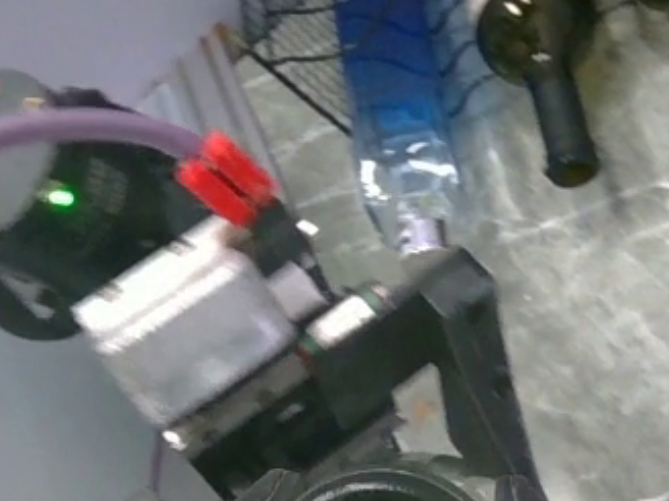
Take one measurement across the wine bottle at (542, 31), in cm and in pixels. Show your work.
Real size ≈ 7.2 cm
Opposite edges: (479, 49), (597, 16)
Size in the image = √((597 − 479)² + (49 − 16)²) = 123 px
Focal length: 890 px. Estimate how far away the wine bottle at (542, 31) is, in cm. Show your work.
Depth = focal length × real size / size in the image = 890 × 7.2 / 123 = 52.1 cm
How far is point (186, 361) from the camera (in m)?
0.216
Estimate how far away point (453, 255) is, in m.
0.272
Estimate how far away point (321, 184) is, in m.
0.661
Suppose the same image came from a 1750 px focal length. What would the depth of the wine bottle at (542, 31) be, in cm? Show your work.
Depth = focal length × real size / size in the image = 1750 × 7.2 / 123 = 102.4 cm
